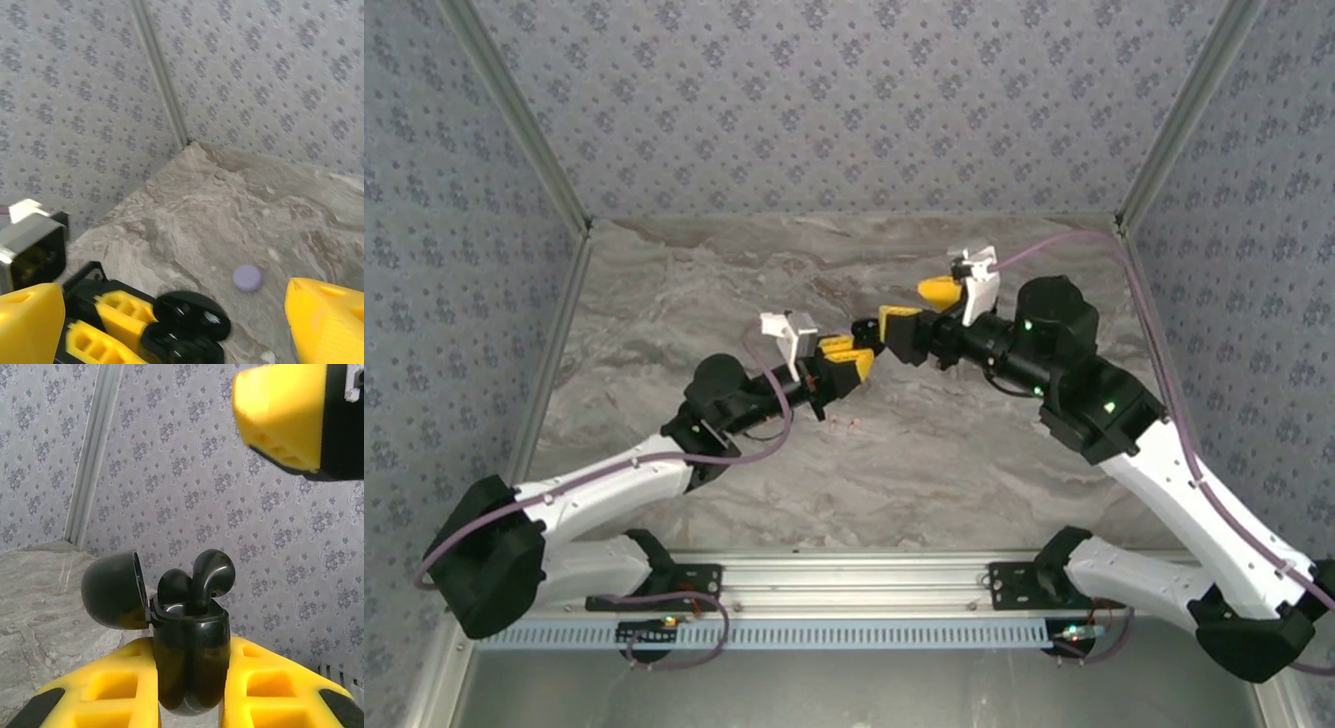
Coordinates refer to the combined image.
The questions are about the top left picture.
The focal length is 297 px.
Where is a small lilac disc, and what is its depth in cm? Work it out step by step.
Pixel: (246, 278)
Endpoints: (232, 278), (261, 278)
Apparent size = 261 - 232 = 29 px
Actual size ≈ 4.8 cm
Depth = focal length × actual size / apparent size = 297 × 4.8 / 29 = 49.2 cm
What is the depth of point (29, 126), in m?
0.682
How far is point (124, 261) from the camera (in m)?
0.652
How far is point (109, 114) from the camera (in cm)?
81.2
